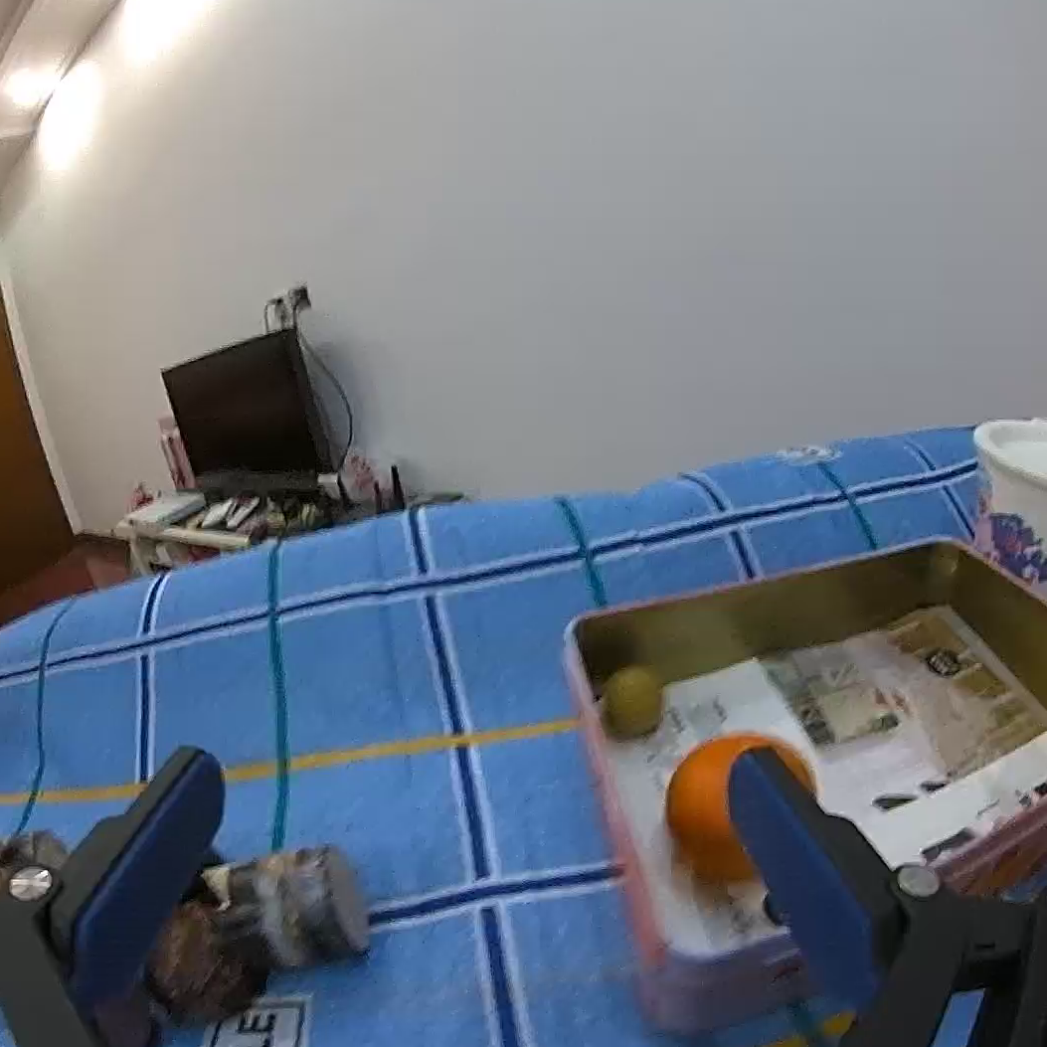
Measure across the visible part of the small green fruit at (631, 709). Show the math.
True size ≈ 3.0 cm
Edges: (631, 666), (631, 740)
Size in the image = 740 - 666 = 74 px
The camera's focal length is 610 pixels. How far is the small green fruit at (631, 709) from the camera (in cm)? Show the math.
Depth = focal length × true size / size in the image = 610 × 3.0 / 74 = 24.7 cm
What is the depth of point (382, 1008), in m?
0.146
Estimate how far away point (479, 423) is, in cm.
150.6
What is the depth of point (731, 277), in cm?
100.7
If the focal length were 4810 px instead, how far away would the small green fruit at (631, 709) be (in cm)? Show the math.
Depth = focal length × true size / size in the image = 4810 × 3.0 / 74 = 195.0 cm
